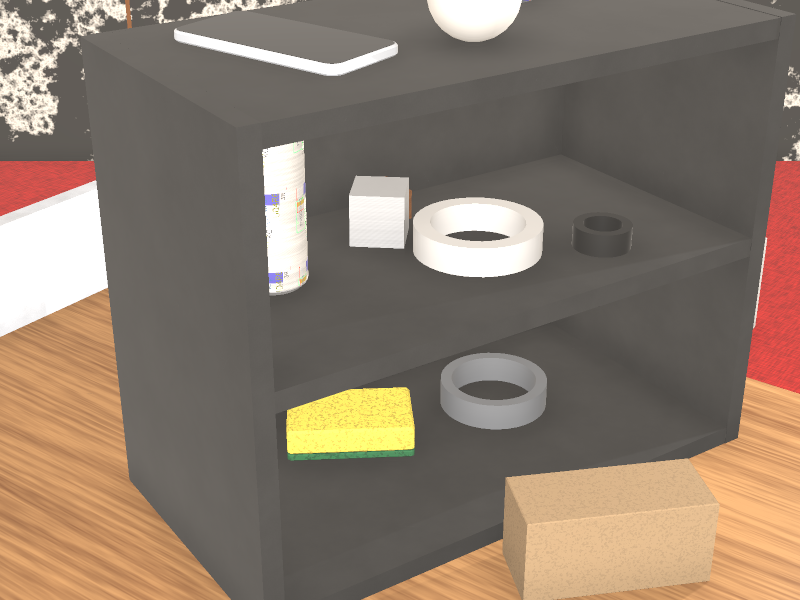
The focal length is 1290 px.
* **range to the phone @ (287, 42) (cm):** 87.6
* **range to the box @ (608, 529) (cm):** 92.9
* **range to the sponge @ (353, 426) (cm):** 108.0
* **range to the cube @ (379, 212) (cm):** 102.0
